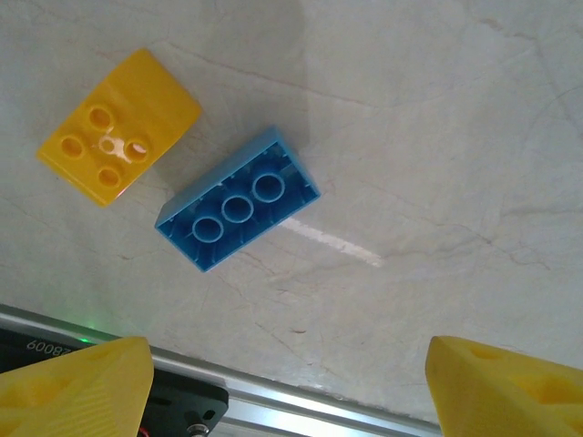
If the robot picked up the blue lego at (260, 186), it would carry it to the yellow lego brick at (138, 111) by moving it to the left in the frame.
The way the blue lego at (260, 186) must go, vertically in the frame, to land at the yellow lego brick at (138, 111) is up.
